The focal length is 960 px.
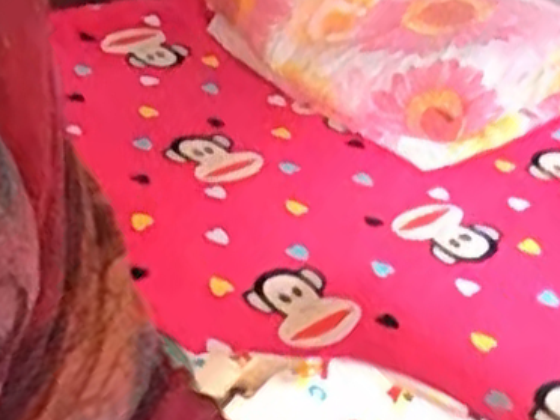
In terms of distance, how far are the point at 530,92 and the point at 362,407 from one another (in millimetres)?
805

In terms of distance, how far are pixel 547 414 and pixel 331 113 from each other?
680 millimetres

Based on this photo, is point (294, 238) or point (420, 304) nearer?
point (420, 304)

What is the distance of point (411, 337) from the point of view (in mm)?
1246

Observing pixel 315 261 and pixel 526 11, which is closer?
pixel 315 261

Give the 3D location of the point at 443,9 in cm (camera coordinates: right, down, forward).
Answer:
(28.8, -35.3, 167.9)

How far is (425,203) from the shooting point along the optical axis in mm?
1490

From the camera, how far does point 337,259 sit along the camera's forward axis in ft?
4.54

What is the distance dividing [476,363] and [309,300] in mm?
230

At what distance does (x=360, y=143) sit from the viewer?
1571mm

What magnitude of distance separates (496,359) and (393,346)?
0.13 meters

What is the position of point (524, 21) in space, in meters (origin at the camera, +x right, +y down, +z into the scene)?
(0.411, -0.316, 1.592)

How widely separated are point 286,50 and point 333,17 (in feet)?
0.41

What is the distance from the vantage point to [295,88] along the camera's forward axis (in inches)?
67.02

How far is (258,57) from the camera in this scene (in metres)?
1.76

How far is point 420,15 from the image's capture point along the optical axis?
5.655 feet

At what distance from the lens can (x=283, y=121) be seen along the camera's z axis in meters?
1.68

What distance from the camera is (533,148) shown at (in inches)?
61.84

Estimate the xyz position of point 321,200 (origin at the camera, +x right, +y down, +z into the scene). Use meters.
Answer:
(0.065, -0.014, 1.499)

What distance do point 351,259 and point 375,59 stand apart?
0.36 metres

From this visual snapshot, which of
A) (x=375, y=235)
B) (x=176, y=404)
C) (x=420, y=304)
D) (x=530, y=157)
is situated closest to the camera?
(x=176, y=404)

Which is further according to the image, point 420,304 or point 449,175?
point 449,175

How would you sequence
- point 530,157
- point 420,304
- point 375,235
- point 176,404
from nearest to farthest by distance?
point 176,404 < point 420,304 < point 375,235 < point 530,157
